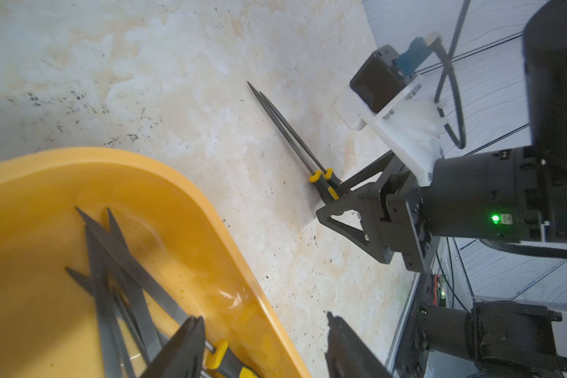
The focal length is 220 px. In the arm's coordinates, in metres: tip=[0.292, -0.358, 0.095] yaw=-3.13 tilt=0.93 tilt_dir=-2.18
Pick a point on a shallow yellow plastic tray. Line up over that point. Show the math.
Shallow yellow plastic tray: at (16, 323)
Where the gripper would land: (191, 294)
Error right in the picture ≈ -0.082 m
Error up in the picture ≈ -0.004 m
Picture right, in the arm's axes = (cos(yaw), sin(yaw)) = (cos(-3.13), sin(-3.13)) = (-1.000, -0.012)
Picture up, in the arm's axes = (-sin(yaw), cos(yaw)) = (0.012, -1.000)
Move = error right · picture right + error up · picture up = -0.082 · (-1.000, -0.012) + (-0.004) · (0.012, -1.000) = (0.082, 0.005) m
New position = tip + move = (0.292, -0.358) + (0.082, 0.005) = (0.374, -0.353) m
Distance to move = √(0.082² + 0.005²) = 0.082 m
Lined up to begin with (within 0.02 m)? 0.082 ≥ 0.02, so no
